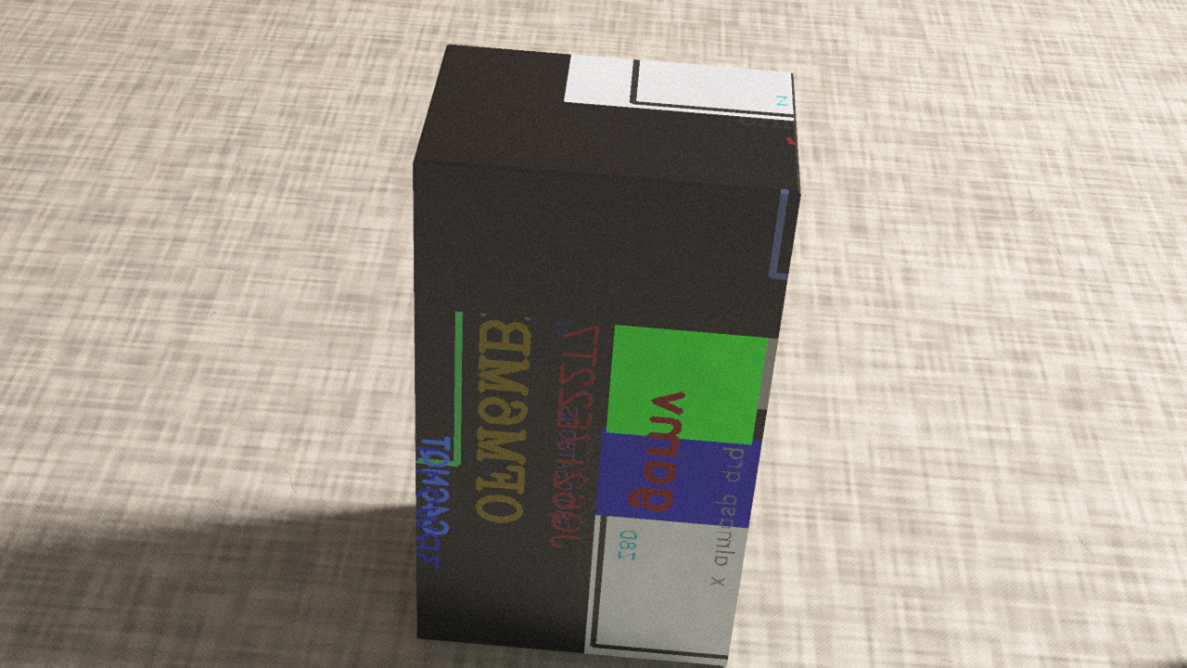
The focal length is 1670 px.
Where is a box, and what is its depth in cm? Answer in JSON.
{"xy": [594, 345], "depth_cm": 42.0}
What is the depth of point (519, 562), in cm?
46.8
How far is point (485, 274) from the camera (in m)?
0.41
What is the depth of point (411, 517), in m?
0.53
